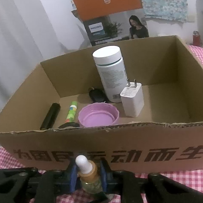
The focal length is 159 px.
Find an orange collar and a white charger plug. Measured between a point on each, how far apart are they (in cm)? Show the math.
Orange collar: pixel (89, 176), depth ≈ 12.4 cm
White charger plug: pixel (132, 102), depth ≈ 24.2 cm
Difference in the image plane ≈ 10.3 cm
Depth difference = 24.2 - 12.4 = 11.8 cm
Straight-line distance = √(difference in the image plane² + depth difference²) = √(10.3² + 11.8²) = 15.7 cm
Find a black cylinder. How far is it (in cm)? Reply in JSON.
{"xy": [51, 119], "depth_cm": 31.6}
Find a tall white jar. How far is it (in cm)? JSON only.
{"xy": [111, 72], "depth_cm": 25.5}
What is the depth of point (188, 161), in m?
0.154
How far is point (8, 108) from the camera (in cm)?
24.1
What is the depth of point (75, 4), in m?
0.796
